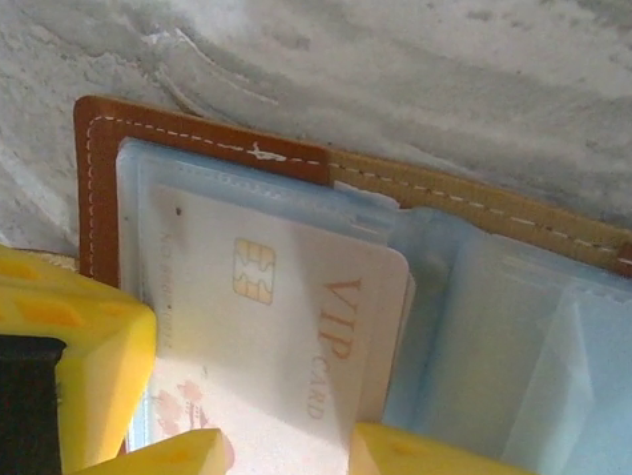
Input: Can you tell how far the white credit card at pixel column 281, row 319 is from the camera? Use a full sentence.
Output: From the lens, the white credit card at pixel column 281, row 319 is about 94 millimeters away.
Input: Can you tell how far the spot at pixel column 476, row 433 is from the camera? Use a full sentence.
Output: From the lens, the spot at pixel column 476, row 433 is about 86 millimeters away.
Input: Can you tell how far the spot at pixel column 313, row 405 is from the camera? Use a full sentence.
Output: From the lens, the spot at pixel column 313, row 405 is about 96 millimeters away.
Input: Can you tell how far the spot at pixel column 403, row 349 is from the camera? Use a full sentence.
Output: From the lens, the spot at pixel column 403, row 349 is about 87 millimeters away.
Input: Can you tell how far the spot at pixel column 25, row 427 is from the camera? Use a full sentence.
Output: From the lens, the spot at pixel column 25, row 427 is about 72 millimeters away.
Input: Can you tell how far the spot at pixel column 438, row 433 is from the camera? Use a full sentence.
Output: From the lens, the spot at pixel column 438, row 433 is about 89 millimeters away.
